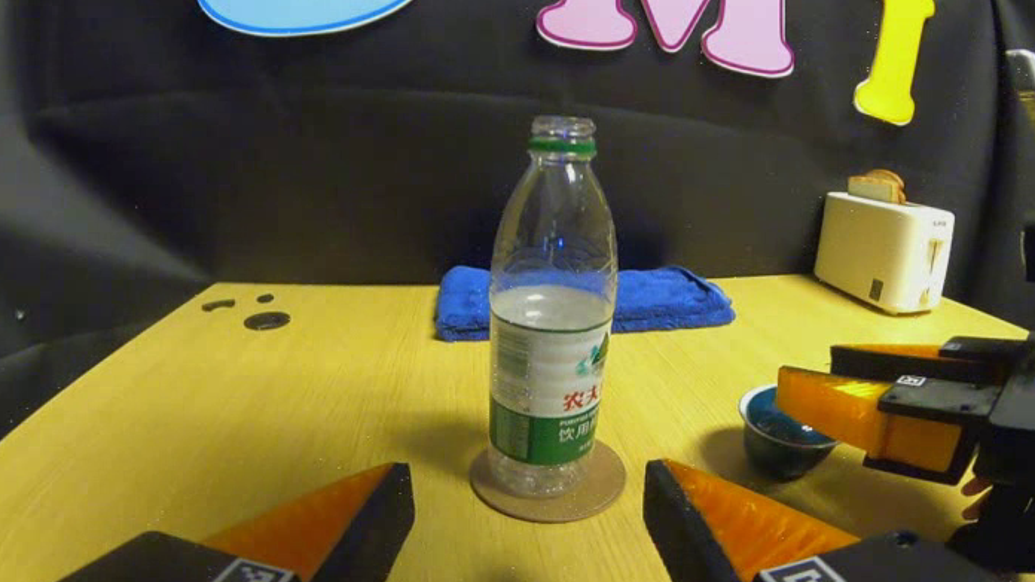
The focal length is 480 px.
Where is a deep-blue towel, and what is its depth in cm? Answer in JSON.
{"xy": [671, 298], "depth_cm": 52.9}
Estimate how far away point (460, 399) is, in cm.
35.8
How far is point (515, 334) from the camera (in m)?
0.21
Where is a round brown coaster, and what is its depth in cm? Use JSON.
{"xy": [546, 509], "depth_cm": 23.6}
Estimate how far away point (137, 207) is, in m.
0.46
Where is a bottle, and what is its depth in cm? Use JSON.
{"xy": [552, 264], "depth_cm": 20.0}
